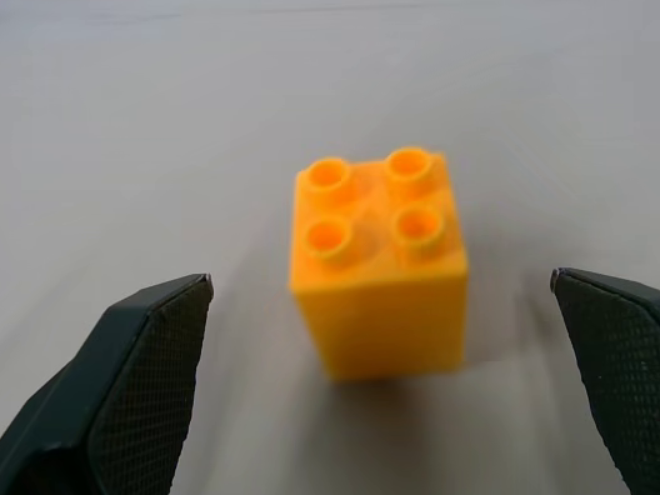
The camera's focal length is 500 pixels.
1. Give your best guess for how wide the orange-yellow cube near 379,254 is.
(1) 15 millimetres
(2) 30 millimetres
2
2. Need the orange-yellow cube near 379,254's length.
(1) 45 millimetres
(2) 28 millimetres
1
